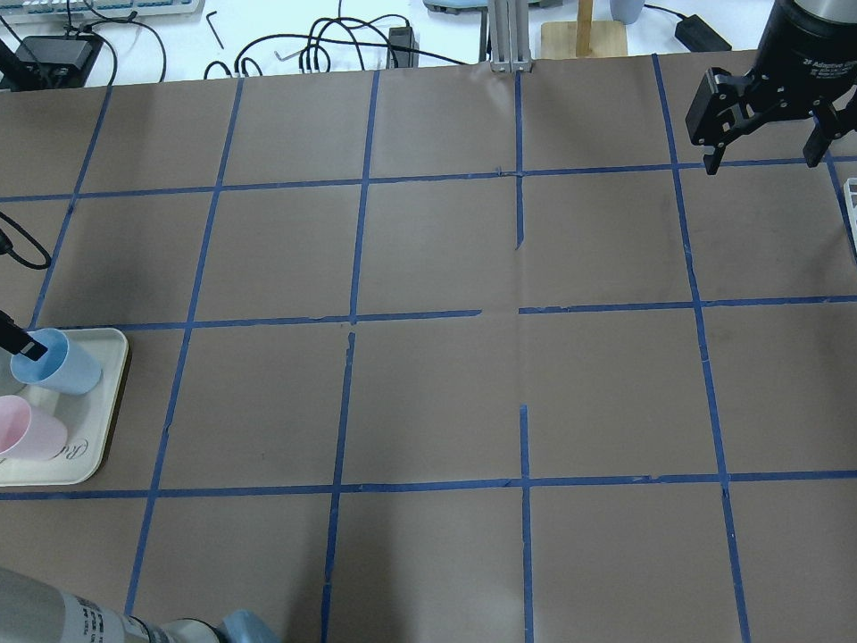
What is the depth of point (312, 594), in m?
0.745
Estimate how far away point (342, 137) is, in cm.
103.6
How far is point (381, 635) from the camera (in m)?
0.722
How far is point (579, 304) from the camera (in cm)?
88.0
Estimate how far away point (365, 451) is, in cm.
81.5
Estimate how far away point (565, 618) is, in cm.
71.7
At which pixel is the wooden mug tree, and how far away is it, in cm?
(583, 37), 114.4 cm
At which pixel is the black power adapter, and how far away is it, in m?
(693, 32), 1.162 m
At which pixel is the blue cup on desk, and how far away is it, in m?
(625, 12), 1.179 m
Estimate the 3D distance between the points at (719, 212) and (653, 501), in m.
0.442
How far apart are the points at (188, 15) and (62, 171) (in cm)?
46.8
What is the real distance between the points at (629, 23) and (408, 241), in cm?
64.8
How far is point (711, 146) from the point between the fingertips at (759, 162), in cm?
6.4
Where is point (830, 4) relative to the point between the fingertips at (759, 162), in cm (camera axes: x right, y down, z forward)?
-2.7, -5.4, -17.9
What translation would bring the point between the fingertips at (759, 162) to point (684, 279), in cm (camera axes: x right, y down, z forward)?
2.1, 8.7, 32.0
